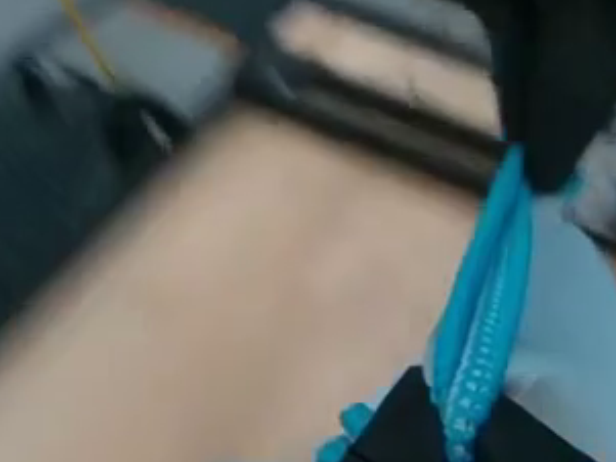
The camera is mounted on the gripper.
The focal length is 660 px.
When pixel (258, 174) and pixel (21, 240) are compared by camera distance, the farther is pixel (258, 174).
Pixel (170, 256) has a depth from the camera of 470 millimeters.
The distance from pixel (170, 256) to pixel (258, 174) is 106 millimeters.
Pixel (330, 399) lies at roughly 404 millimeters from the camera.
